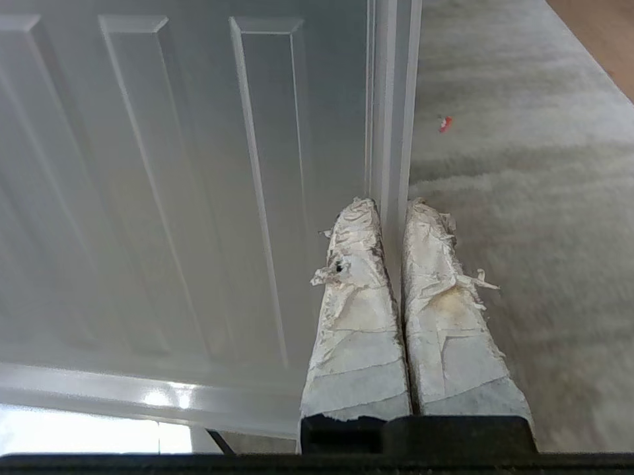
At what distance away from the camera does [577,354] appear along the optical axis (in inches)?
26.58

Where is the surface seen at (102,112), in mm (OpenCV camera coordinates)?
(-75, -44, 156)

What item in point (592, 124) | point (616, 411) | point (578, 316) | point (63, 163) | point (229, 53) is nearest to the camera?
point (229, 53)

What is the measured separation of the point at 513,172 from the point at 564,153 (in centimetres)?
14.6

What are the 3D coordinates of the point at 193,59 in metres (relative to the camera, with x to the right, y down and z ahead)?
(-0.039, -0.057, 0.140)

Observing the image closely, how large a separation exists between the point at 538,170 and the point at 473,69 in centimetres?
43.3

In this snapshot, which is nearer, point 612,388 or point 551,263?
point 612,388

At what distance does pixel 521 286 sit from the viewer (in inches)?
30.09

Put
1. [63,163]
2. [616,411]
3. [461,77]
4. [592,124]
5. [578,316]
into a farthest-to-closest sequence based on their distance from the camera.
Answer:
[461,77]
[592,124]
[578,316]
[616,411]
[63,163]

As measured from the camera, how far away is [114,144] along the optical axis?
0.162 metres

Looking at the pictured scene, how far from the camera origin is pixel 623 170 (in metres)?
0.909

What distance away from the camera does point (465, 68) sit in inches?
47.80

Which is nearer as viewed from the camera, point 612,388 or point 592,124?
point 612,388

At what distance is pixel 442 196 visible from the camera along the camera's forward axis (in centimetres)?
91.7

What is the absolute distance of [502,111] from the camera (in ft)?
3.541

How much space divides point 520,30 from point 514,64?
8.61 inches

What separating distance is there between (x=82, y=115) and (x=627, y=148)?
1.156 m

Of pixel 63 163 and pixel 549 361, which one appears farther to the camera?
pixel 549 361

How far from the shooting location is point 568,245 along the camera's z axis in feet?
2.646

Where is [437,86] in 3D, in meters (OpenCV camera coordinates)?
(0.340, -0.426, 1.172)

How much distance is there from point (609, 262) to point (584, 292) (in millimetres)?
97

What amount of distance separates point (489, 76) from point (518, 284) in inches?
27.28

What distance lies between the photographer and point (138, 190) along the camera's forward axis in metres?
0.171
